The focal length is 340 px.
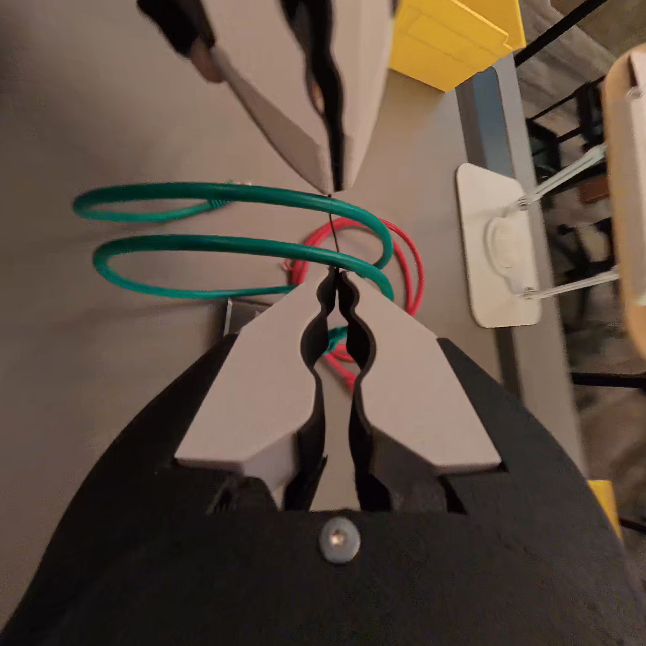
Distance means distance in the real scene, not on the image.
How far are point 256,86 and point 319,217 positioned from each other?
22.6cm

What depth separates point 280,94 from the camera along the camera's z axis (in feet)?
0.342

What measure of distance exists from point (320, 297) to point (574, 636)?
3.59 inches

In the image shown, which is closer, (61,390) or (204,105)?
(61,390)

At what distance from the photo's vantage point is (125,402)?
23.5 centimetres

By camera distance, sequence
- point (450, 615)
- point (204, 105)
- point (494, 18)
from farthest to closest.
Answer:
point (494, 18) > point (204, 105) > point (450, 615)

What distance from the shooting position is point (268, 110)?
0.107 meters

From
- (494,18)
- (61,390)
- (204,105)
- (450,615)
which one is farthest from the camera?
(494,18)

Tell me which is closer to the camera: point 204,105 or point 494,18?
point 204,105

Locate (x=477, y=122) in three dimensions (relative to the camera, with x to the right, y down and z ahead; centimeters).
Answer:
(22.9, -29.9, 47.7)

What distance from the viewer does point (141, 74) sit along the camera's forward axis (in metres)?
0.255

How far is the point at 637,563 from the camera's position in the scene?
7.279ft

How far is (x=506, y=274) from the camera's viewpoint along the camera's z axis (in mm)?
462

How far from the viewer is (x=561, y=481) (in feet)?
0.201

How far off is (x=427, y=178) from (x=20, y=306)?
407 millimetres

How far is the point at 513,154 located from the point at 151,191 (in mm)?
583

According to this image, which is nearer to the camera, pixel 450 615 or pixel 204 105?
pixel 450 615

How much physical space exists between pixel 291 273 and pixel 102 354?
0.152m

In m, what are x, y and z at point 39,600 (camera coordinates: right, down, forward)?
(-0.039, 0.038, 0.051)

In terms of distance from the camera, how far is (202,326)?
0.263 m

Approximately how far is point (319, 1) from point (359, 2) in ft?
0.041

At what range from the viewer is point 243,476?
65 millimetres

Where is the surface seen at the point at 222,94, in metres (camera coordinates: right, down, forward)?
(-0.086, -0.198, 0.286)
